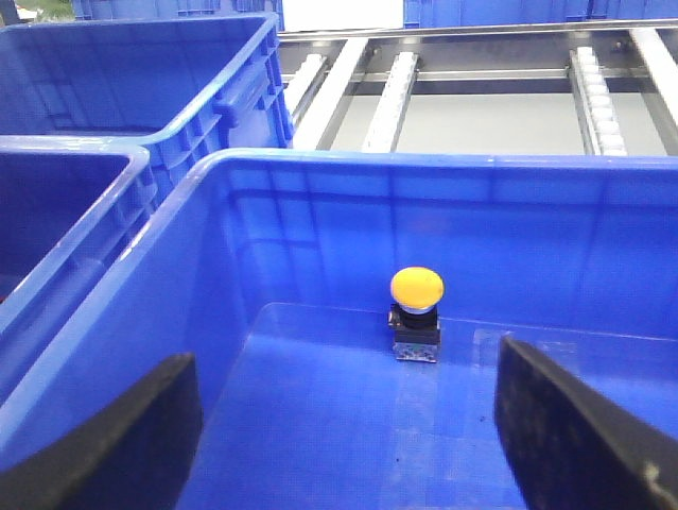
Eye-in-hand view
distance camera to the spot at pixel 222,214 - 38.6 centimeters
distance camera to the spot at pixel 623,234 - 33.7 centimeters
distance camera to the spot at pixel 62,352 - 25.0 centimeters
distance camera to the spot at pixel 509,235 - 35.8 centimeters
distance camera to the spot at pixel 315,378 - 40.7 centimeters
